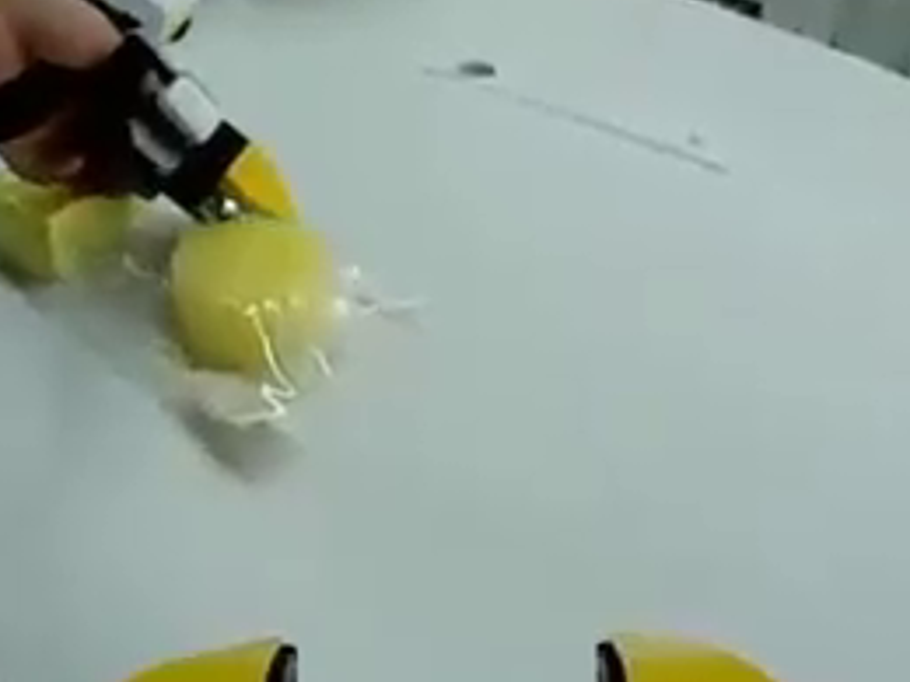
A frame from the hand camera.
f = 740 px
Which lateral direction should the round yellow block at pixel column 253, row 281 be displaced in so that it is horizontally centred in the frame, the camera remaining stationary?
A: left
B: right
B
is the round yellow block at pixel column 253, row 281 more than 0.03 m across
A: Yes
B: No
A
